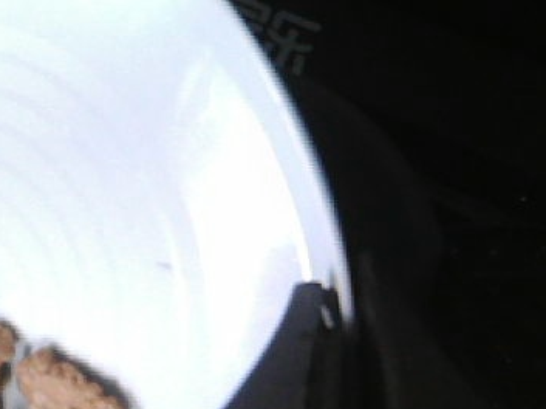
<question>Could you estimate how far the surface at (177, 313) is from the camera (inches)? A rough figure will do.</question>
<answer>It's 6 in away.</answer>
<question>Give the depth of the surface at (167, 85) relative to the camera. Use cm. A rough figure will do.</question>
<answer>I'd estimate 13 cm.</answer>
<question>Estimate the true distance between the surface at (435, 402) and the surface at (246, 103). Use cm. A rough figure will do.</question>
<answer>The distance is about 6 cm.</answer>
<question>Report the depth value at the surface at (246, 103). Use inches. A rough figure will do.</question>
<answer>About 5 in from the camera.</answer>
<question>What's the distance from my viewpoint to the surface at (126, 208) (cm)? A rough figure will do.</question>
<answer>I'd say 14 cm.</answer>
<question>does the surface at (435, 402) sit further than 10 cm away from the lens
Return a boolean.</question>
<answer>False</answer>
